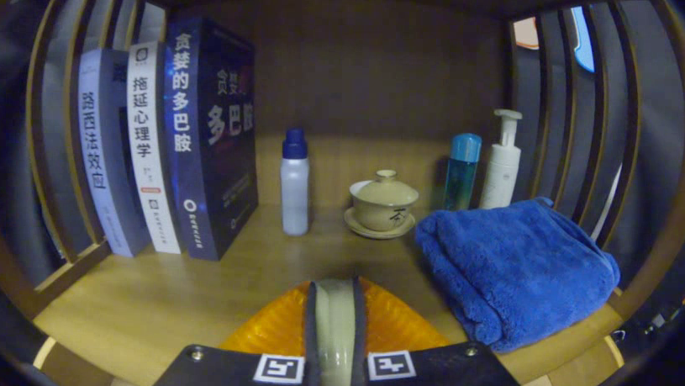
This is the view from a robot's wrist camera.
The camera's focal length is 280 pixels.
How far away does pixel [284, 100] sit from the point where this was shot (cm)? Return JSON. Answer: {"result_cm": 37.5}
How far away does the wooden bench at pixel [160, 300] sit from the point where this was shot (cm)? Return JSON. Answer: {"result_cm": 19.5}
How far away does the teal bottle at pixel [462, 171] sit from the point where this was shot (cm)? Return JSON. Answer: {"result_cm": 33.3}
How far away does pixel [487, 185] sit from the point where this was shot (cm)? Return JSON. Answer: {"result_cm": 36.7}
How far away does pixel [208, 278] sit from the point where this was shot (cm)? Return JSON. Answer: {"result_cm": 24.2}
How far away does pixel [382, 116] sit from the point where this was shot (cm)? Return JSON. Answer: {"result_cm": 39.2}
